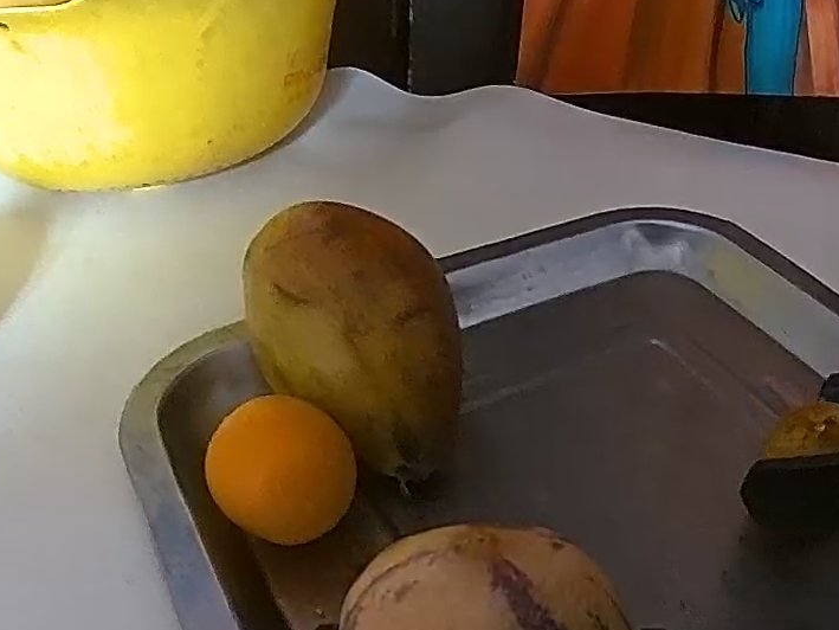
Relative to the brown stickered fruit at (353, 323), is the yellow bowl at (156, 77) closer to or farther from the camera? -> Farther.
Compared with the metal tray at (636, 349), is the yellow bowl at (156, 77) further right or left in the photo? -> Left.
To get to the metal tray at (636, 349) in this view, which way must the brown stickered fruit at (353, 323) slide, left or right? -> Right.
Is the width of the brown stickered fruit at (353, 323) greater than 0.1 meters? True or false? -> False.
